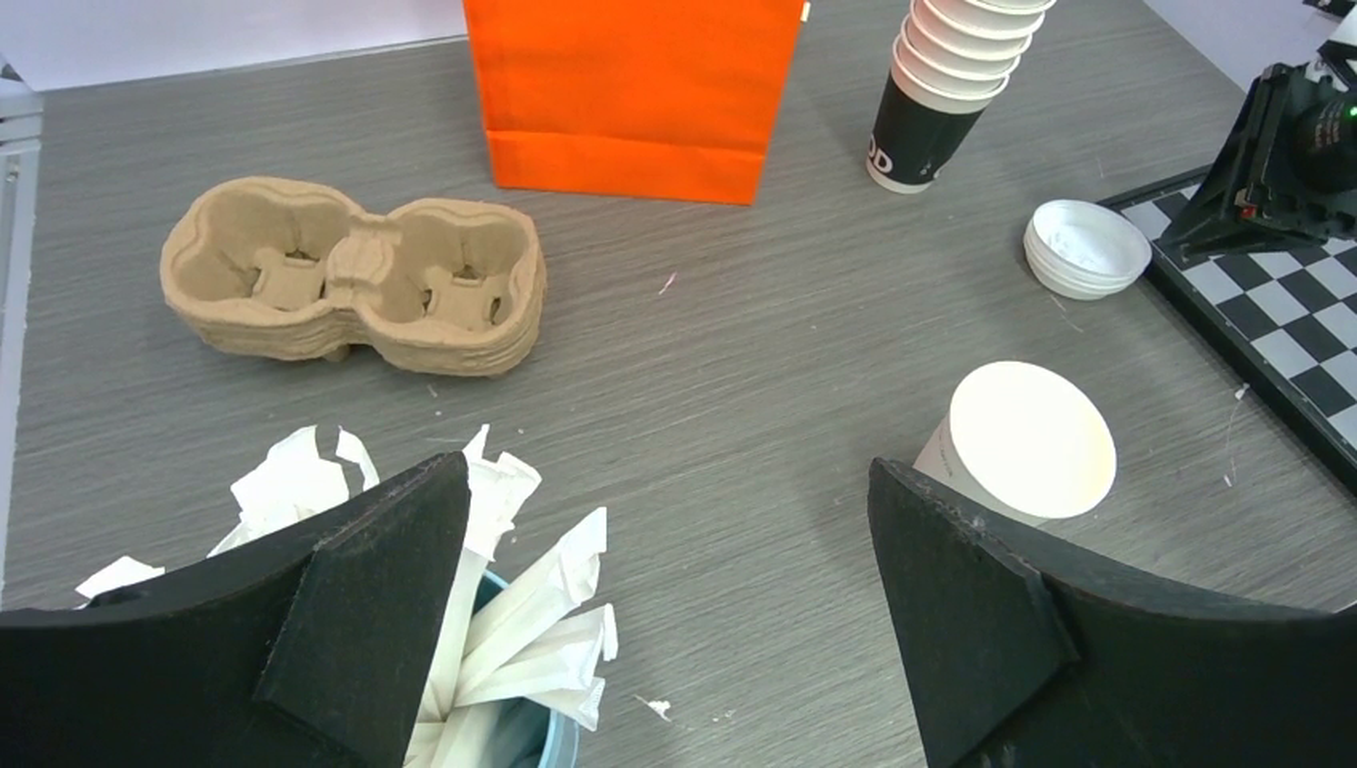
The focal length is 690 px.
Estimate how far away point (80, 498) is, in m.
0.405
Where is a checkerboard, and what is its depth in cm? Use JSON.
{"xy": [1274, 300], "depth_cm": 54.2}
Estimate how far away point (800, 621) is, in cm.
40.7
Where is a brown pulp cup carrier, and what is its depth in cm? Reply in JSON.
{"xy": [298, 276], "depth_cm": 44.6}
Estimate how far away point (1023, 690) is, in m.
0.084
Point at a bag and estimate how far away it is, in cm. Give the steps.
Pixel: (629, 84)
Edges: (482, 102), (778, 102)
Size in the image = 778 − 482 = 296 px
Real size ≈ 20.9 cm
Distance from the camera = focal length × real size ÷ size in the image = 690 × 20.9 ÷ 296 = 48.7 cm
